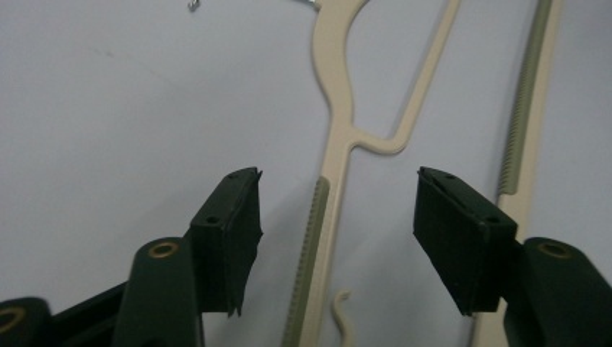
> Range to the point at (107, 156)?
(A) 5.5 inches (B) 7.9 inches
A
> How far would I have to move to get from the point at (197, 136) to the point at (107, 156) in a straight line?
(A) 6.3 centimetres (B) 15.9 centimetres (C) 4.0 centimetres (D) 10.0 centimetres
C
